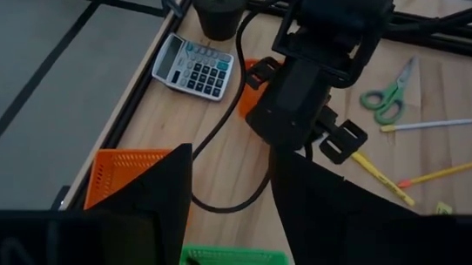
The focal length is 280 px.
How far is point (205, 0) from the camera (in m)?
0.579
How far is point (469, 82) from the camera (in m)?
0.570
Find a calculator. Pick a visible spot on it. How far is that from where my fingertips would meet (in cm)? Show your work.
Where the fingertips would meet: pixel (236, 159), depth ~ 11.0 cm
Calculator: pixel (192, 68), depth ~ 57.0 cm
Forward = object depth - fingertip depth = 57.0 - 11.0 = 46.0 cm
Right of the fingertips ~ -4.6 cm
Down from the fingertips ~ -10.4 cm
Straight-line distance = sqrt(forward**2 + right**2 + down**2) = sqrt(46.0**2 + (-4.6)**2 + (-10.4)**2) = 47.4 cm
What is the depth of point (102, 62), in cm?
163.4
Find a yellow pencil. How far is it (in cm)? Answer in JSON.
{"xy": [404, 183], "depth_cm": 46.6}
